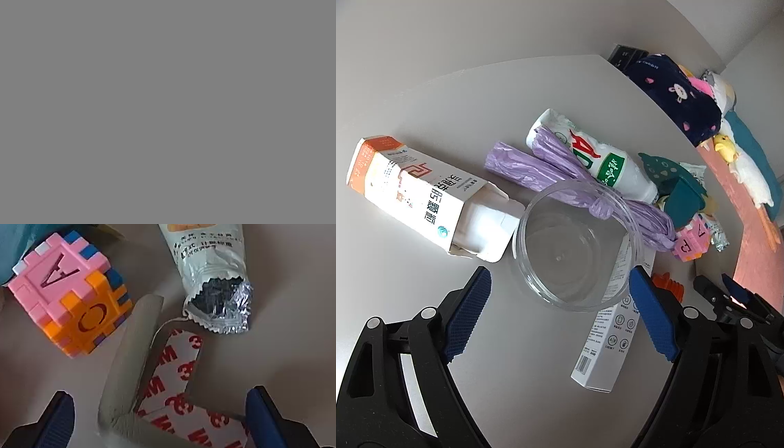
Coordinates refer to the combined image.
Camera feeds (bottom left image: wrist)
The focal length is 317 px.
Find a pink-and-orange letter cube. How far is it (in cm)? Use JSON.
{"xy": [72, 293], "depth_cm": 12.1}
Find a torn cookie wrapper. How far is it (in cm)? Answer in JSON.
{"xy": [201, 226], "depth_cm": 14.3}
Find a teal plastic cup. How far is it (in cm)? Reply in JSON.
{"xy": [20, 232], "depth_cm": 13.6}
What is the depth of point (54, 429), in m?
0.09
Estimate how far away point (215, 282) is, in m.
0.12
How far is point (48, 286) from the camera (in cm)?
12.5
